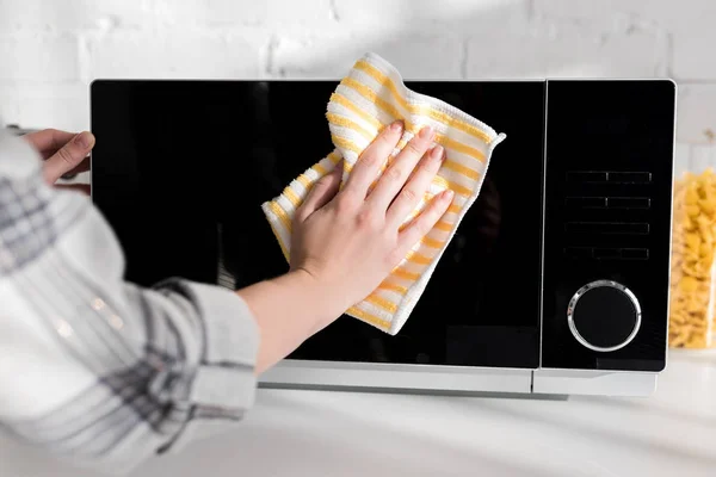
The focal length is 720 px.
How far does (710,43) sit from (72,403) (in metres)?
0.89

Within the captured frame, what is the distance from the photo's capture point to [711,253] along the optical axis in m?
0.81

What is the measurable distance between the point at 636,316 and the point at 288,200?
34 centimetres

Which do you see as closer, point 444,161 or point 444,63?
point 444,161

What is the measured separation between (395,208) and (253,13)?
0.48 metres

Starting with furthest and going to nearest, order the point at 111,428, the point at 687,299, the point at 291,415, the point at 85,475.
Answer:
the point at 687,299 > the point at 291,415 > the point at 85,475 > the point at 111,428

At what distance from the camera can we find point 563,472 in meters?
0.55

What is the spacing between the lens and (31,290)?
0.33 metres

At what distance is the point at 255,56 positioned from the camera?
0.97m

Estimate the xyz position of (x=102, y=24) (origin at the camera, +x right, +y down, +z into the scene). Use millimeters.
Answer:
(-351, -294, 982)

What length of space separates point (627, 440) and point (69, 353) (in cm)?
47

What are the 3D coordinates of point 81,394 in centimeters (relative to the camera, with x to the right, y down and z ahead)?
(-14, 8, 35)

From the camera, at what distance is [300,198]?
2.11ft

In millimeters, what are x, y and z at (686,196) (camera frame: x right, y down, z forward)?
(373, -48, 813)

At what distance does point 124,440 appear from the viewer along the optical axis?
0.37 m

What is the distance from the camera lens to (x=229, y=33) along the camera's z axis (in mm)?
967

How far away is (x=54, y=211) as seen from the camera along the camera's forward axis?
34 centimetres

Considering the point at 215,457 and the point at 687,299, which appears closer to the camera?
the point at 215,457

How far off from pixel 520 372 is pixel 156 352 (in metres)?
0.42

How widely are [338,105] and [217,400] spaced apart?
316 mm

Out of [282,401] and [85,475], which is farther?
[282,401]

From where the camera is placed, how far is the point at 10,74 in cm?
100

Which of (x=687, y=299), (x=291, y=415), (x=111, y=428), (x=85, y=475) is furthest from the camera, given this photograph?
(x=687, y=299)
